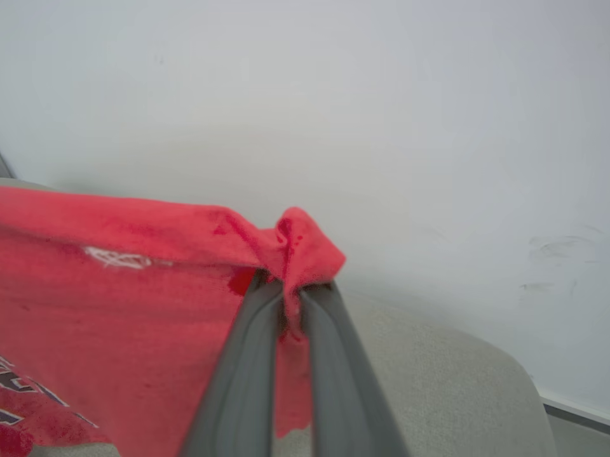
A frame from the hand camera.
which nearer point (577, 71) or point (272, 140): Point (577, 71).
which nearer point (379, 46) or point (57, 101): Point (379, 46).
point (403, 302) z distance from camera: 0.686 m.
